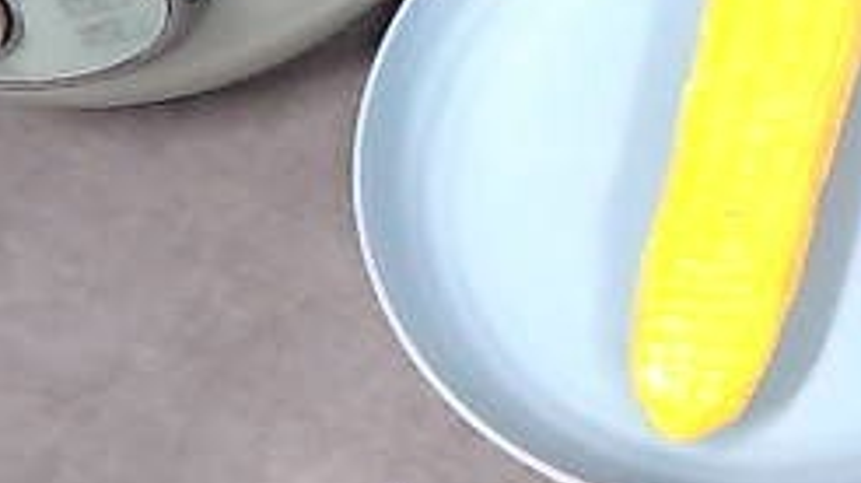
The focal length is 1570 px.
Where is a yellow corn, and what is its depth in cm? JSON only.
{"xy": [785, 33], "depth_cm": 36.8}
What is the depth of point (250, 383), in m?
0.411
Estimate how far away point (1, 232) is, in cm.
45.2
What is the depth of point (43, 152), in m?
0.460
